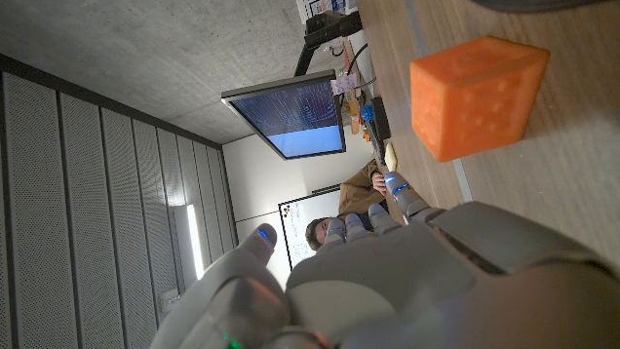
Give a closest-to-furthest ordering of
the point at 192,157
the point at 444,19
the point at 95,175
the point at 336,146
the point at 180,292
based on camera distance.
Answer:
1. the point at 444,19
2. the point at 336,146
3. the point at 95,175
4. the point at 180,292
5. the point at 192,157

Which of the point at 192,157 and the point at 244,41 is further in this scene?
the point at 192,157

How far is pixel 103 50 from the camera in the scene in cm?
113.1

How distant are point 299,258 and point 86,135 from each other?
1679 mm

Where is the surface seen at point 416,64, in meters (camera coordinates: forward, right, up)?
(0.160, 0.077, 0.073)

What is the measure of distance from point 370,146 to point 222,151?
1.71m

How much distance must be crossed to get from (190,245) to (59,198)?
77.3cm

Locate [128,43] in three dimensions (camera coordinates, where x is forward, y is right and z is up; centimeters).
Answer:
(112.9, -92.0, 60.7)

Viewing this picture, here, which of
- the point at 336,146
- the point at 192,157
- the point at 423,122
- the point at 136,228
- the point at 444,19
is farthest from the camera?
the point at 192,157

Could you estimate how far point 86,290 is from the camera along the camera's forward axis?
1.08m

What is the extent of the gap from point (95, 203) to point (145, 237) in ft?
1.13

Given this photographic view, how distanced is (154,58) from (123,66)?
185 millimetres

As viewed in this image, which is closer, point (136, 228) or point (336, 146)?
point (336, 146)

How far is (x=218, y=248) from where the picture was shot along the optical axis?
2103 mm

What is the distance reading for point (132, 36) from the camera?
1.10m

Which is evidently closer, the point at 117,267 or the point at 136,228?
the point at 117,267

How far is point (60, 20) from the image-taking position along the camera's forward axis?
0.96 metres

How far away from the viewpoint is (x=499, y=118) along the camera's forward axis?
0.14 metres

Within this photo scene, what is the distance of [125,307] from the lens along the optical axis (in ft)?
3.98

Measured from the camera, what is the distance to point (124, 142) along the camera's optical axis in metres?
1.49

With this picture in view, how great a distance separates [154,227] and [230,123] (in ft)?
3.52

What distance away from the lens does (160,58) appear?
1253mm

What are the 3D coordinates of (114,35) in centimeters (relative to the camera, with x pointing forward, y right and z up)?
(107.4, -93.9, 61.1)
